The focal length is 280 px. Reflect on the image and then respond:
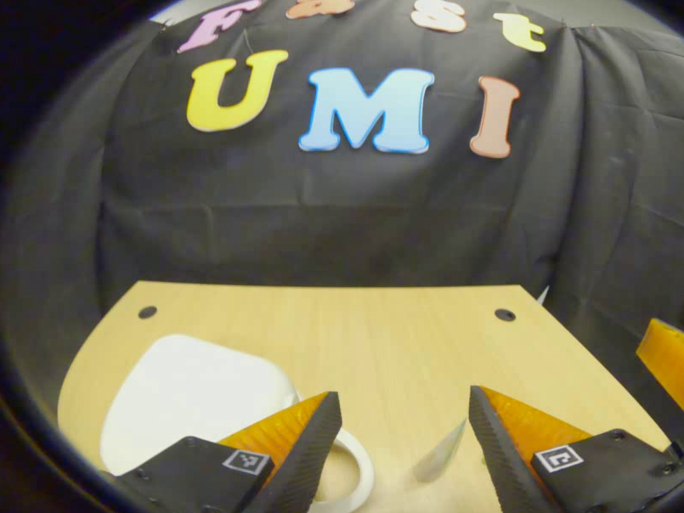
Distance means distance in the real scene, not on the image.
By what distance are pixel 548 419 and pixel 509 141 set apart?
96.2cm

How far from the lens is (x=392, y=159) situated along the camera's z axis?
2.568ft

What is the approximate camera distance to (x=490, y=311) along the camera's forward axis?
0.623m

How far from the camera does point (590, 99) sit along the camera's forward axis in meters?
0.488

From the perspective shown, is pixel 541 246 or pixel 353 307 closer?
pixel 353 307

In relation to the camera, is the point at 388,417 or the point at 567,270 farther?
the point at 567,270

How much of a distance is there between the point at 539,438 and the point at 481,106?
3.187ft

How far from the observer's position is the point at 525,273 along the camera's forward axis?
2.711 feet

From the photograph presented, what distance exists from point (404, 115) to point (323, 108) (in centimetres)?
25.7

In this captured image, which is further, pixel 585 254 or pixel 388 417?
pixel 585 254

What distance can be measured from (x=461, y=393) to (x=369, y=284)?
560 millimetres

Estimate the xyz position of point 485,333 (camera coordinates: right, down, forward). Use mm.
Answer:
(324, 203, 538)

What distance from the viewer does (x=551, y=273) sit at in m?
0.807

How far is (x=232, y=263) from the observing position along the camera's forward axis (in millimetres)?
919

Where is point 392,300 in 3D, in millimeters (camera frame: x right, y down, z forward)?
(130, 129, 688)

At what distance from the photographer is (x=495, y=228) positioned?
815 mm

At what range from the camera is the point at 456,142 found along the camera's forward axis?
0.741 meters

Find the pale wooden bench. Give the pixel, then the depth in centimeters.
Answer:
(387, 341), 53.3 centimeters
